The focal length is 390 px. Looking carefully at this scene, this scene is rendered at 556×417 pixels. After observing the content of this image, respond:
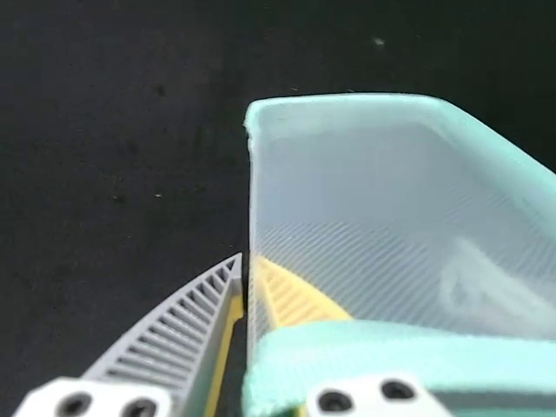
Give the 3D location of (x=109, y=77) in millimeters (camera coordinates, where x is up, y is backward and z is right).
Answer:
(74, -233, -93)

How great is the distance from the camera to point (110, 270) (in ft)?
0.77

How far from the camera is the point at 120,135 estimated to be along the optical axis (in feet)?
0.77

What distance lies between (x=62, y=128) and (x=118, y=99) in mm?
37

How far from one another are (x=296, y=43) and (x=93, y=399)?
8.30 inches

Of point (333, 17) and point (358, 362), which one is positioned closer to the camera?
point (358, 362)

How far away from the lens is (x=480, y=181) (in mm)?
214

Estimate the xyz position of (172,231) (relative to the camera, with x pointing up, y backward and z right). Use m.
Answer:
(-0.017, -0.236, -0.057)

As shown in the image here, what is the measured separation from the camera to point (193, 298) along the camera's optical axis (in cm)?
10.8

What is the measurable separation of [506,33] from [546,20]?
2.6cm

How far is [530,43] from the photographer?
0.23 m

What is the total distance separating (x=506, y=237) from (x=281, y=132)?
0.13 metres

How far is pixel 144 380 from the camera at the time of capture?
3.16 inches

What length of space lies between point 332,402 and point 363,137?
0.17m

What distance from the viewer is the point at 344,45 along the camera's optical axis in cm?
23.0

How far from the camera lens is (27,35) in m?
0.23

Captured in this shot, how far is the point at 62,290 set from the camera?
0.23 metres

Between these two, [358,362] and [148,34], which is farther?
[148,34]

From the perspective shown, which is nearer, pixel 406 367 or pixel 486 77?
pixel 406 367

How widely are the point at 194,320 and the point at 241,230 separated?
0.14 meters

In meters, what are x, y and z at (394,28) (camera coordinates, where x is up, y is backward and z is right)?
(0.102, -0.231, 0.074)
